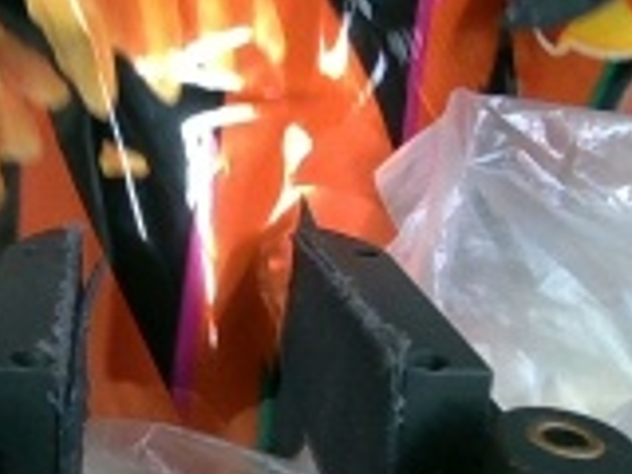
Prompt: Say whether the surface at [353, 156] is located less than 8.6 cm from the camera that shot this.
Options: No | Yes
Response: No

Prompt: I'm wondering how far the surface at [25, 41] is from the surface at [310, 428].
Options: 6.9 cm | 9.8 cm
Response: 6.9 cm

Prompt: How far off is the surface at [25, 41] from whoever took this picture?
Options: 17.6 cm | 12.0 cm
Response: 12.0 cm

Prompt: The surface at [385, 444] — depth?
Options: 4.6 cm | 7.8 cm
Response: 7.8 cm

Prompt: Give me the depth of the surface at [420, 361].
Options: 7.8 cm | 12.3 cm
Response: 7.8 cm

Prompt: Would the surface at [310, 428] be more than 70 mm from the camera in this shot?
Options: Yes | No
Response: Yes

